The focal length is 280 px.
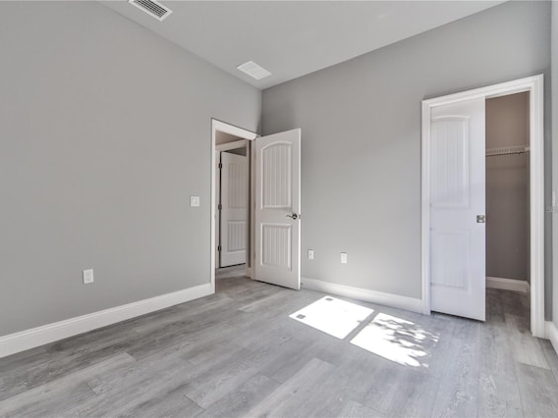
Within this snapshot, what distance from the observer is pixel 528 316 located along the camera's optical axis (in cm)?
278

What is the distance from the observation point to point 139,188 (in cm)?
270

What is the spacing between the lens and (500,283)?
3798 millimetres

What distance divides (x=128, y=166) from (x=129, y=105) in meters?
0.59

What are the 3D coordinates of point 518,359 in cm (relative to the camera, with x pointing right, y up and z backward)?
(165, -104, -198)

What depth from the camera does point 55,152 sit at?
7.06 ft

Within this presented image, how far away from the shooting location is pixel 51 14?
2.12 metres

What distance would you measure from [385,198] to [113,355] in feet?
9.37

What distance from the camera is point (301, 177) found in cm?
374

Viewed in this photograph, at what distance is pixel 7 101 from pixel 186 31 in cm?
169

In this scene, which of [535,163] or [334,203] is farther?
[334,203]

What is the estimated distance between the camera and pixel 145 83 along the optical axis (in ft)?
9.03

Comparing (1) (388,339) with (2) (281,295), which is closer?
(1) (388,339)

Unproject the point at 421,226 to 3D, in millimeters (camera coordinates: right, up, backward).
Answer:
(1436, -174, -2865)

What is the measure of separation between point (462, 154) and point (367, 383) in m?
2.21

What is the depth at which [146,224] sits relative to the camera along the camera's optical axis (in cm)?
277

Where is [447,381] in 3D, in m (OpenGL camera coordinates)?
(1.02, -1.04, -1.73)

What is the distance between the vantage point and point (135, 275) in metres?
2.68

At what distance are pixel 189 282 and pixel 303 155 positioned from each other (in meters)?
2.16

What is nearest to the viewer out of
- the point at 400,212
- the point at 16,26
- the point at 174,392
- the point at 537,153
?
the point at 174,392

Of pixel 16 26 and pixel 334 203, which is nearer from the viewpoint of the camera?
pixel 16 26

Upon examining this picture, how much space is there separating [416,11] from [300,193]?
7.04ft

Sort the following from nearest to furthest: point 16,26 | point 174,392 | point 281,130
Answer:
point 174,392, point 16,26, point 281,130
